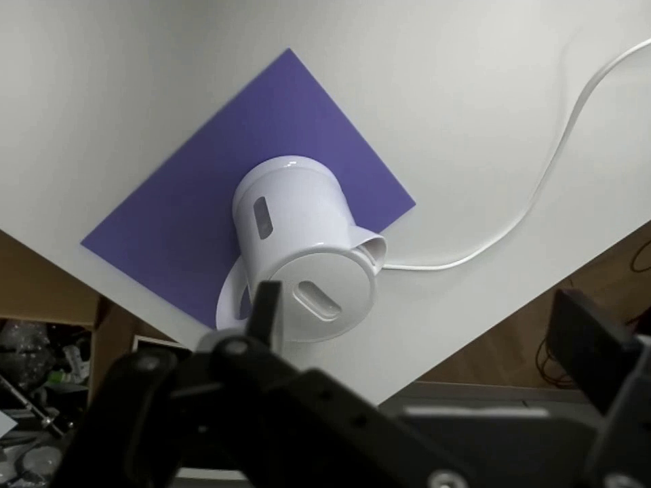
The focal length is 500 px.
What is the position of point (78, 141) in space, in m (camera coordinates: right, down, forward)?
(-0.257, -0.107, 0.517)

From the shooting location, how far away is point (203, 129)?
0.540 metres

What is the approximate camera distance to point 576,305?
5.71 inches

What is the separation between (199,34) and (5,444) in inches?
39.88

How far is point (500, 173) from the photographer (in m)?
0.667

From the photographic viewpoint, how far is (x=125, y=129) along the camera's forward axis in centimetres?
52.1

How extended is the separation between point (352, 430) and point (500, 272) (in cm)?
73.2

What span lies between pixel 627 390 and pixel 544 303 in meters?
2.109

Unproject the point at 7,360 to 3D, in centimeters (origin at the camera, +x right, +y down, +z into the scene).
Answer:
(-66.0, 24.3, 103.2)

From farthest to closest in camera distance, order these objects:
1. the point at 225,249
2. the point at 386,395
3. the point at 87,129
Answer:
the point at 386,395, the point at 225,249, the point at 87,129

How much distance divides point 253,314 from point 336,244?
0.311 m

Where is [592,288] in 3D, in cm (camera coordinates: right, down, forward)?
(110.0, 18.4, 205.5)

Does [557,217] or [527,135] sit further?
[557,217]

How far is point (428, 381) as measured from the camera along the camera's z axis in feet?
6.927

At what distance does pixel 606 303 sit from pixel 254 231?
6.825 ft

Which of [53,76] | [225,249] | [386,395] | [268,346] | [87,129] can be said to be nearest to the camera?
[268,346]

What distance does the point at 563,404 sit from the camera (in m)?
2.274

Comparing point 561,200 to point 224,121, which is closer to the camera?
point 224,121

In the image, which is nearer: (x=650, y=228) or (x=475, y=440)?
(x=475, y=440)

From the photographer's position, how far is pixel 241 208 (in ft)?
1.815

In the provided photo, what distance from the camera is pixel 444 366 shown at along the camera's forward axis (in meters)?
2.082

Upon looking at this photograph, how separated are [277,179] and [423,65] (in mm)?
211

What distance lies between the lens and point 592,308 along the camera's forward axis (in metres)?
0.140
